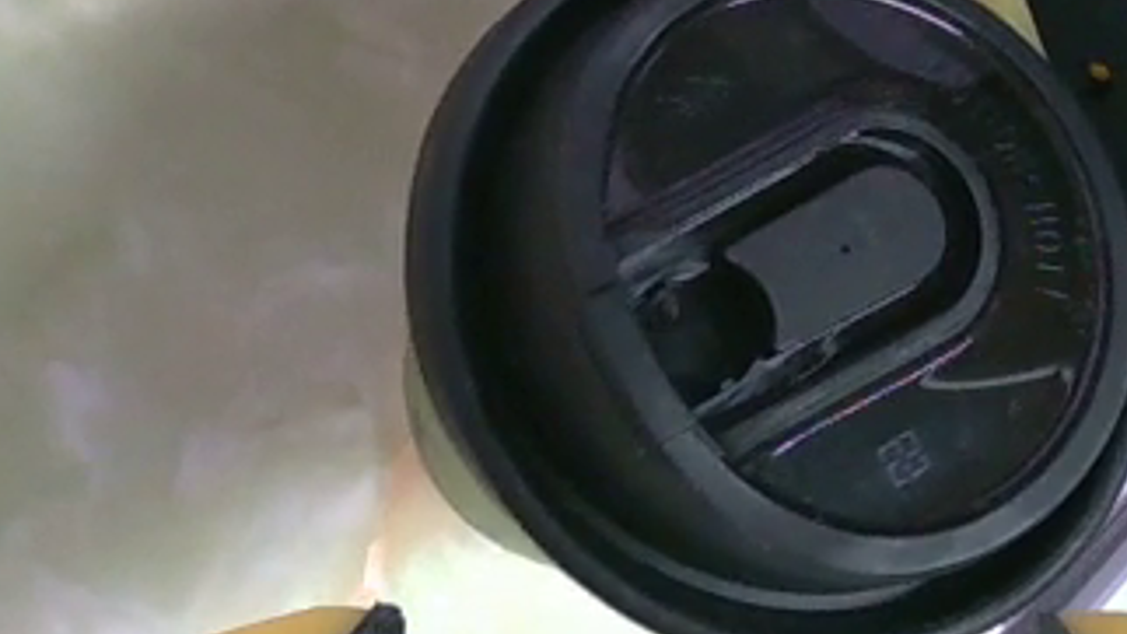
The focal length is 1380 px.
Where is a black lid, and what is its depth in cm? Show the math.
Position in the image: (782, 292)
Edges: (439, 125), (1121, 466)
Size in pixels = √((1121 − 439)² + (466 − 125)²) = 762 px
True size ≈ 8.6 cm
Distance from the camera = focal length × true size ÷ size in pixels = 1380 × 8.6 ÷ 762 = 15.6 cm
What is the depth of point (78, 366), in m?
0.231
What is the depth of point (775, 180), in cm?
14.6
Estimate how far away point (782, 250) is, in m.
0.145
